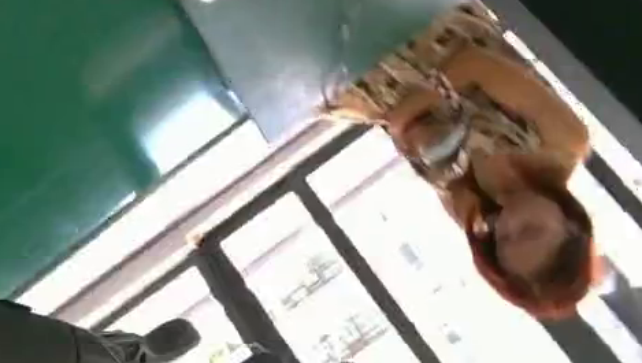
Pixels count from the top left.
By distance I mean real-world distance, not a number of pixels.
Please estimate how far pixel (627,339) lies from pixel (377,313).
1.05 meters

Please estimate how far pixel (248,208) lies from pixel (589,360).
1.71 meters

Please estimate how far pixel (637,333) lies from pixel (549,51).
2.54 meters

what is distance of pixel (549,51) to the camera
0.39 meters

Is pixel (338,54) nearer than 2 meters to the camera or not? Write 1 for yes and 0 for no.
1

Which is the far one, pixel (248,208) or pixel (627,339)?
pixel (248,208)

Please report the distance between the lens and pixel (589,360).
2.55 meters

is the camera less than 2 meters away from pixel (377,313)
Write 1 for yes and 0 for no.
0

